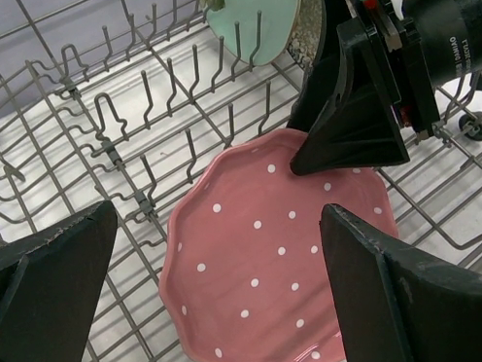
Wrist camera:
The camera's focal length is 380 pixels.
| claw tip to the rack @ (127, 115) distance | 32.2 cm |
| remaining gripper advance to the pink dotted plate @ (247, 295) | 2.6 cm |
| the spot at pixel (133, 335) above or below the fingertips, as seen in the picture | below |
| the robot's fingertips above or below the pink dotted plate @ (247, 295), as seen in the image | above |
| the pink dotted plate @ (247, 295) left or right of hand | right |
